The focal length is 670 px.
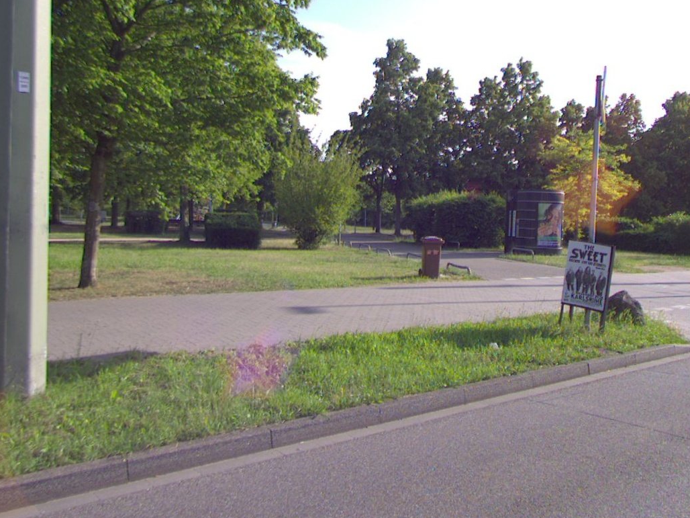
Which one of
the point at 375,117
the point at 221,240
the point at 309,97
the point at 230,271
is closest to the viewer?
the point at 309,97

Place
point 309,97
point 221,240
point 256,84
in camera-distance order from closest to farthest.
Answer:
point 256,84 < point 309,97 < point 221,240

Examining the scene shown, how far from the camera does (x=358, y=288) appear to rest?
12.2 meters

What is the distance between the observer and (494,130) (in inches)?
1969

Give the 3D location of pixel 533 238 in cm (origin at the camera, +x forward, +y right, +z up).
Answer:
(2710, 779, 81)

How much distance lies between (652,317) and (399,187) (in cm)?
3998

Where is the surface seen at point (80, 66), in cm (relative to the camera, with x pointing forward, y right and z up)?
(892, -350, 246)

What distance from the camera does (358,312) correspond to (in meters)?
9.51

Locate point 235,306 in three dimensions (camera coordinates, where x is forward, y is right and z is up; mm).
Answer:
(9576, -1540, -635)

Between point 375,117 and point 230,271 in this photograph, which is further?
point 375,117

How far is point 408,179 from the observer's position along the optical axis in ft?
153

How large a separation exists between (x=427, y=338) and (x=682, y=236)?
32929 mm

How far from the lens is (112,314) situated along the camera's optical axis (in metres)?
8.53

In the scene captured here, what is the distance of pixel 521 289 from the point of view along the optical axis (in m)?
13.3

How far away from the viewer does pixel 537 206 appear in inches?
1061

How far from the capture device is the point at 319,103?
43.8ft

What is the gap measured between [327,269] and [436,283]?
10.8ft

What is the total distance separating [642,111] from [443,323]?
51954mm

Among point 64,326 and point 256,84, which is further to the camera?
point 256,84

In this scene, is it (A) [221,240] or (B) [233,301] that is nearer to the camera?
(B) [233,301]

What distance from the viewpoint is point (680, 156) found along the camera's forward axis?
5124 centimetres

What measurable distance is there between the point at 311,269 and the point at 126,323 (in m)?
8.11

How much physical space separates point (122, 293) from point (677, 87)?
55165 millimetres
